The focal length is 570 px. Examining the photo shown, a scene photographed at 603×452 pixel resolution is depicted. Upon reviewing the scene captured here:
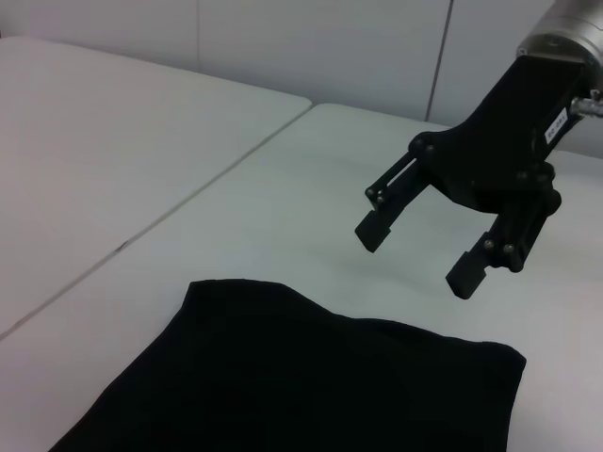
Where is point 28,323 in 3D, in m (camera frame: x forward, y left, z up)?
(0.390, 0.179, -0.063)

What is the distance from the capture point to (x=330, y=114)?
2.648 ft

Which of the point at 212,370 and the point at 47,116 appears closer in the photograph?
the point at 212,370

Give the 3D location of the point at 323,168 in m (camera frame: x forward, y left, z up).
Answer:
(0.654, -0.033, 0.070)

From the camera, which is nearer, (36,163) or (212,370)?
(212,370)

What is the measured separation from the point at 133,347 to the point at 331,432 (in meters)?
0.144

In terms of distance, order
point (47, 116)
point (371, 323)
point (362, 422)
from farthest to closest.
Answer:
1. point (47, 116)
2. point (371, 323)
3. point (362, 422)

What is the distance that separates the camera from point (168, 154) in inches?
25.14

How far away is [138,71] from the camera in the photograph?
0.876m

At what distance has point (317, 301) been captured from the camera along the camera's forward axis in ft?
1.460

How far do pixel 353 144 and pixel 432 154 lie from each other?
0.371 metres

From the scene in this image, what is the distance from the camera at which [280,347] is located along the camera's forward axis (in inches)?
14.92

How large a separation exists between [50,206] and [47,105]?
10.23 inches

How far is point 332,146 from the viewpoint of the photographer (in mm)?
709

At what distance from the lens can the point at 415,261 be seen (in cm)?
50.6

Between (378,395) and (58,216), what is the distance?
0.321 m

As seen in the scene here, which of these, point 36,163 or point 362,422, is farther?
point 36,163

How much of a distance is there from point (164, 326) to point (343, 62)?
55.7 centimetres

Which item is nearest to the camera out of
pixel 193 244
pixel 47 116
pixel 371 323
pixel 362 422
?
pixel 362 422

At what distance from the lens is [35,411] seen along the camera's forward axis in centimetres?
33.1

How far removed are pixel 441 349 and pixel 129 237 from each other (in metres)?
0.269

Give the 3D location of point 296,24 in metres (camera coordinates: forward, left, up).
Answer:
(0.832, -0.002, 0.297)

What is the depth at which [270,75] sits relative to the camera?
0.884 m
